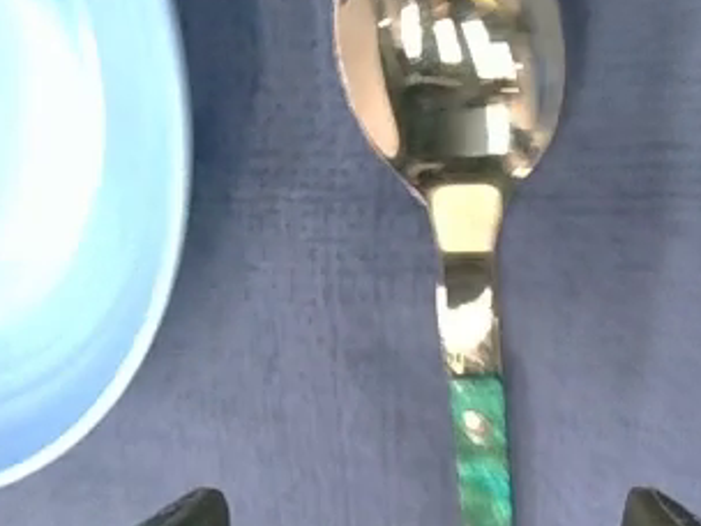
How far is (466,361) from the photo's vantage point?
0.195m

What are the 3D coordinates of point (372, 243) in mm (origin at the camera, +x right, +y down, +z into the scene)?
(5, -4, 196)

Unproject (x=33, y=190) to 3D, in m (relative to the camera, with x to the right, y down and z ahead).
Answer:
(-0.070, -0.015, 0.213)

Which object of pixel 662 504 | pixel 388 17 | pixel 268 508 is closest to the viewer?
pixel 662 504

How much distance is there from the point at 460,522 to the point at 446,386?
3.7cm

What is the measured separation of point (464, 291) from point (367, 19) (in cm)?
5.9

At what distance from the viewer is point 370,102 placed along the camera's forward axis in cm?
17.4

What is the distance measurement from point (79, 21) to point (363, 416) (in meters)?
0.103

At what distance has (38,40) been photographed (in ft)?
0.658

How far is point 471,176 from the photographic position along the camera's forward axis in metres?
0.177

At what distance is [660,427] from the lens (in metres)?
0.192

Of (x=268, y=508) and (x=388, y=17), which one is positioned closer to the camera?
(x=388, y=17)

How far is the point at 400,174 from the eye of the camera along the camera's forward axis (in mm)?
183

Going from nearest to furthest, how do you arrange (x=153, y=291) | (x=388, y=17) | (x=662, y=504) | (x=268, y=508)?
(x=662, y=504) < (x=388, y=17) < (x=153, y=291) < (x=268, y=508)

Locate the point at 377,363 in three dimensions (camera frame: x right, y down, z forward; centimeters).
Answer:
(0.6, 2.3, 20.6)

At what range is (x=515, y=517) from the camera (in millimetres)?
210

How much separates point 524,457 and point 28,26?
5.55 inches

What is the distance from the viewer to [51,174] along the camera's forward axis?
210 mm

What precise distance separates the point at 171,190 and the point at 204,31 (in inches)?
1.32

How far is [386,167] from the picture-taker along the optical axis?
191mm

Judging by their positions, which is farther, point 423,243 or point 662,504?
point 423,243

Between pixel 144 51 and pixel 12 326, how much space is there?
82 mm
